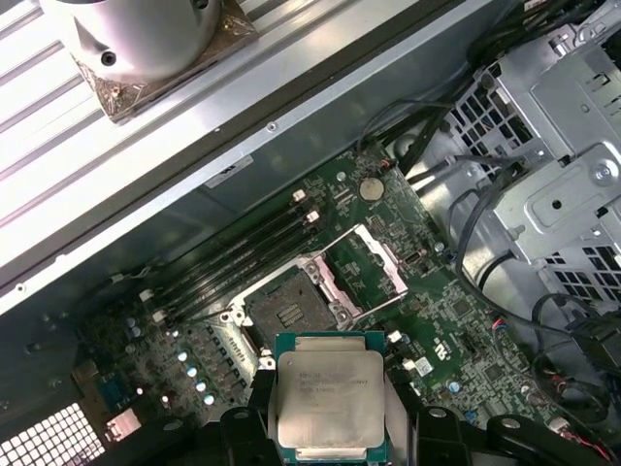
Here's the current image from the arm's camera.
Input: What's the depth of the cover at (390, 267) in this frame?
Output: 27.4 cm
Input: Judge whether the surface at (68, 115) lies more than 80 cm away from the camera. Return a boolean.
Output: false
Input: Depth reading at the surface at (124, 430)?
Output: 28.7 cm
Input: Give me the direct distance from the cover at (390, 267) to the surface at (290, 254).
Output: 8.8 cm
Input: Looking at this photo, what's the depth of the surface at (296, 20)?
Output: 36.1 cm
